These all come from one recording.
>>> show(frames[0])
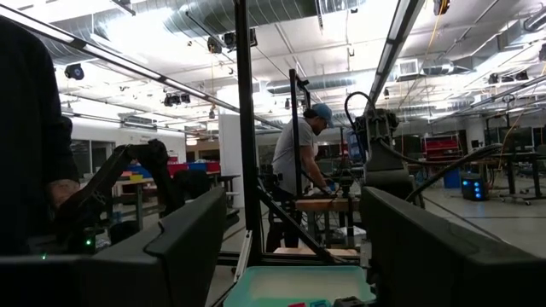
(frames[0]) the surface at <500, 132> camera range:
5.37 m
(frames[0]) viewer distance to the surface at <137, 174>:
3.79 m
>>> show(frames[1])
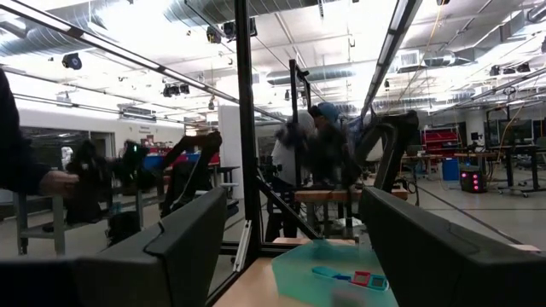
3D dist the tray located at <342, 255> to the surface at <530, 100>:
6.82 m
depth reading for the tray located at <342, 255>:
0.69 m
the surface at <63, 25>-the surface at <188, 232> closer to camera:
The surface at <188, 232>
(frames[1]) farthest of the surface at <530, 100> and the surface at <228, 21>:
The surface at <530, 100>
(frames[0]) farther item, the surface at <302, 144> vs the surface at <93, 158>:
The surface at <93, 158>
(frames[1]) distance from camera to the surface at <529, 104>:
5.29 m
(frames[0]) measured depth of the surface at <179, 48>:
3.73 m
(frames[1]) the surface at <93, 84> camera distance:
5.37 m
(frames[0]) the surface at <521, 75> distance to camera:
5.35 m
